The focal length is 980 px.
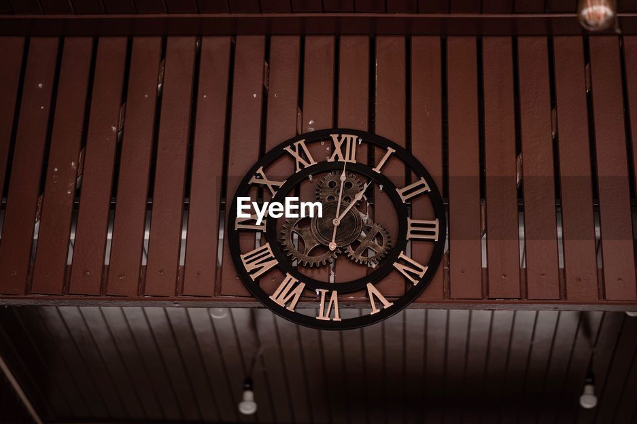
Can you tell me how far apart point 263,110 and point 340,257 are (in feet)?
3.22

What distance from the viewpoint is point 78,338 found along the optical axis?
7403 millimetres

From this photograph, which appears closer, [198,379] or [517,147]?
[517,147]

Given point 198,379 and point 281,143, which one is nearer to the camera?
point 281,143

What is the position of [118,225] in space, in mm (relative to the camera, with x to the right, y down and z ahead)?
(-1062, 70, 5240)

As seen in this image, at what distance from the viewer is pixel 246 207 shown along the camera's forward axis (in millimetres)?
5181

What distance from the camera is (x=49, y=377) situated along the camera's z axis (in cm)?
781

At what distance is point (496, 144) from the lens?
526 cm

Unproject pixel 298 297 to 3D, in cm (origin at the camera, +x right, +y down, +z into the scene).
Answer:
(-10, 44, 501)

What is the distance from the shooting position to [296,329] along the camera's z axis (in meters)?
7.21

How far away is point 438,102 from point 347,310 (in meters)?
2.30

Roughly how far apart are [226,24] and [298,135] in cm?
79

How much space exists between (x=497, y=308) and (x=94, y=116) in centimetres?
245

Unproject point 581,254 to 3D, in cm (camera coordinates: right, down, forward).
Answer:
(135, 22, 500)

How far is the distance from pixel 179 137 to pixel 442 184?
4.80 feet

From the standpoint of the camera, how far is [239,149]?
534 cm

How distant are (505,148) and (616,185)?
0.62m

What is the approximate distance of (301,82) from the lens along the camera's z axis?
549 centimetres

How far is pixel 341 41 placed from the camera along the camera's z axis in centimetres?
555

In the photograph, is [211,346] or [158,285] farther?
[211,346]

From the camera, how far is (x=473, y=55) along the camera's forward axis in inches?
216
